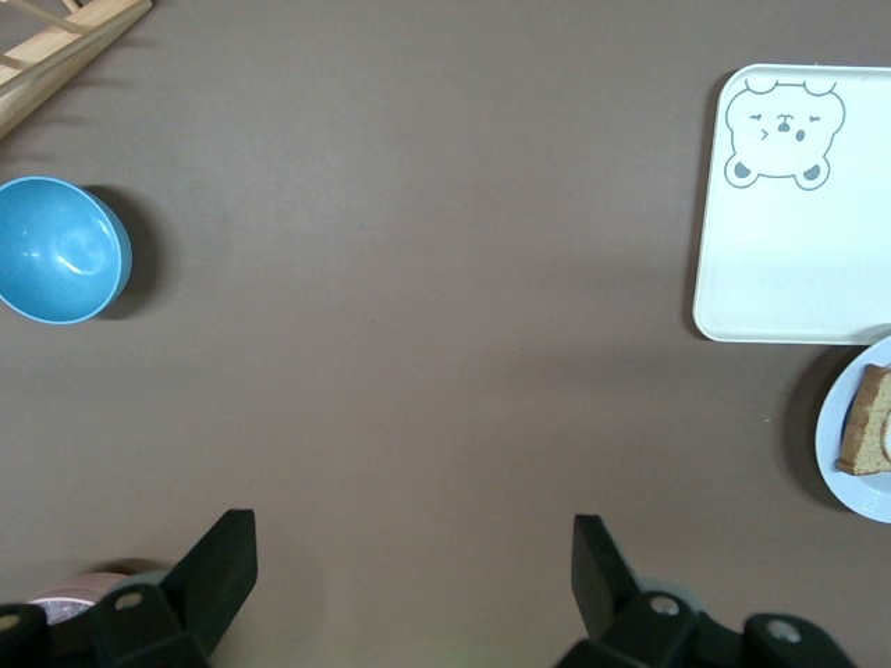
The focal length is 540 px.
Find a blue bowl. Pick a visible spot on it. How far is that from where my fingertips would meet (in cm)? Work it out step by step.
Where the fingertips would meet: pixel (416, 544), depth: about 16.4 cm
Blue bowl: pixel (57, 249), depth: about 52.1 cm
Forward = object depth - fingertip depth = 52.1 - 16.4 = 35.7 cm
Right of the fingertips: about -37.2 cm
Down from the fingertips: about -15.0 cm
Total distance = sqrt(forward^2 + right^2 + down^2) = sqrt(35.7^2 + (-37.2)^2 + (-15.0)^2) = 53.7 cm
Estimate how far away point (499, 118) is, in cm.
51.4
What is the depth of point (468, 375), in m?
0.565
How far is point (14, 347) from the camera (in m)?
0.554
